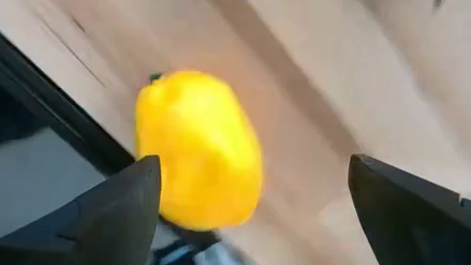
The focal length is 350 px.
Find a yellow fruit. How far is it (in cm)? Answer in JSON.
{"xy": [200, 150], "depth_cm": 12.8}
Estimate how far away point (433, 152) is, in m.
0.168
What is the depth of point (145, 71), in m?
0.161
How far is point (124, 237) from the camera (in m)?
0.076
